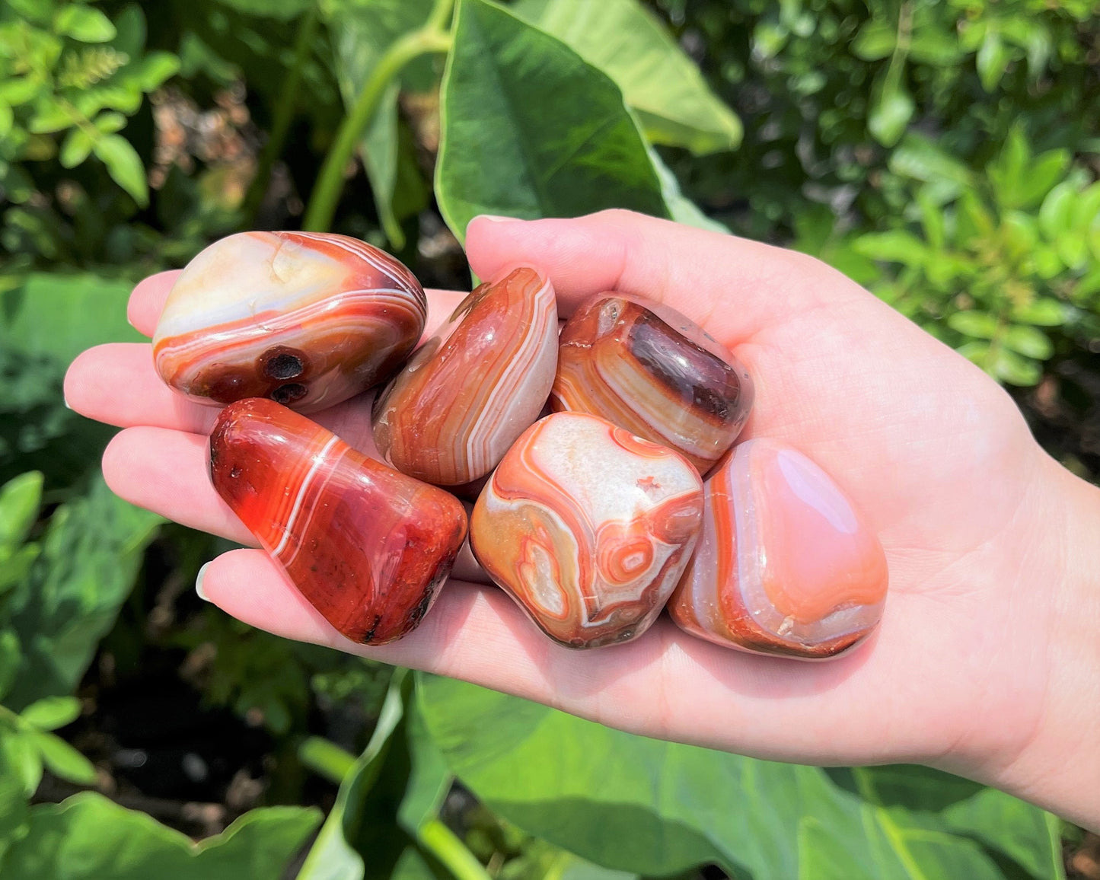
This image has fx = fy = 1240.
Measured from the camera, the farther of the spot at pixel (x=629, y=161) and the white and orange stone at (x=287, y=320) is the spot at pixel (x=629, y=161).
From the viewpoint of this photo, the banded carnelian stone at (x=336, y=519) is 0.202 m away.
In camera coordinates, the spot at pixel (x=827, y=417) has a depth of 0.226 m.
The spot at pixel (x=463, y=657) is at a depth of 0.215 m.
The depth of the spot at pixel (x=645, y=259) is 0.224 m.
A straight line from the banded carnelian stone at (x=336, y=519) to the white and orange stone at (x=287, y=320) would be 0.034 m long.
